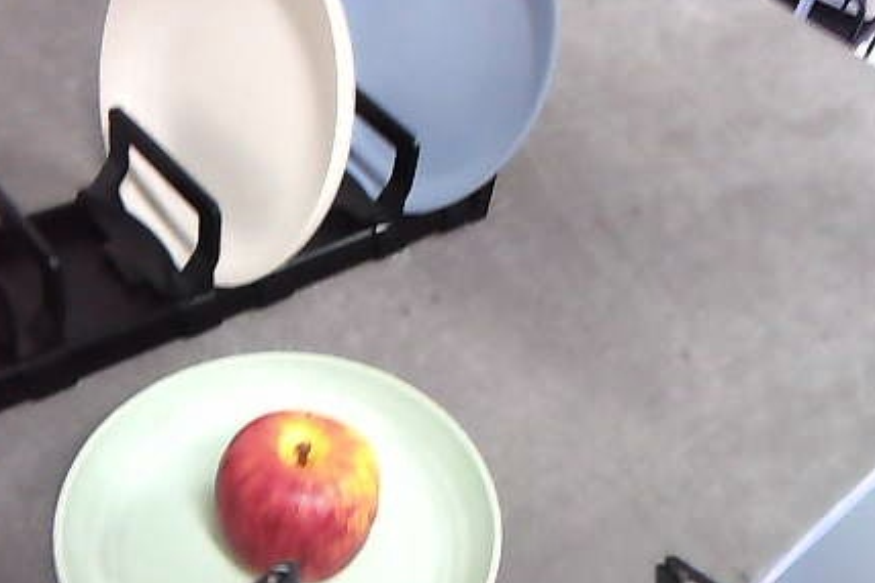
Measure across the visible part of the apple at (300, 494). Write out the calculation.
Real span ≈ 7.1 cm
Edges: (217, 473), (375, 514)
Span in pixels = sqrt((375 - 217)^2 + (514 - 473)^2) = 163 px
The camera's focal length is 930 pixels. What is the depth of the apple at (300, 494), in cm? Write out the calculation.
Depth = focal length * real span / span in pixels = 930 * 7.1 / 163 = 40.5 cm
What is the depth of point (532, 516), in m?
0.486
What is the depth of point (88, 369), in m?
0.489
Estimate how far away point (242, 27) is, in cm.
51.0
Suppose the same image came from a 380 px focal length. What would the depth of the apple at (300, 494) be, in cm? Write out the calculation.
Depth = focal length * real span / span in pixels = 380 * 7.1 / 163 = 16.6 cm
